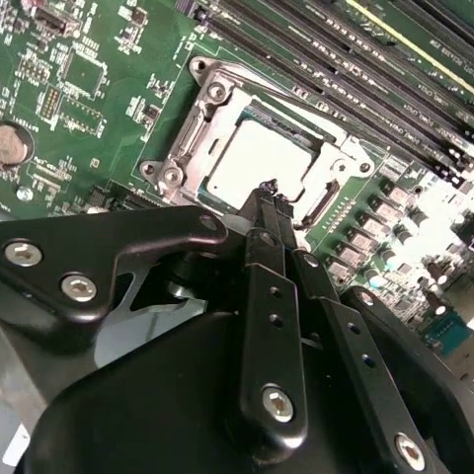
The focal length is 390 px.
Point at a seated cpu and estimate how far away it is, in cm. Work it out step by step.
Pixel: (262, 158)
Edges: (224, 151), (298, 195)
Size in the image = sqrt((298 - 224)^2 + (195 - 151)^2) = 86 px
Physical size: about 4.3 cm
Depth = focal length * physical size / size in the image = 390 * 4.3 / 86 = 19.5 cm
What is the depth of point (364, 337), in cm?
9.2
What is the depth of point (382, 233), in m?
0.214
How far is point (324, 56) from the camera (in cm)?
17.2
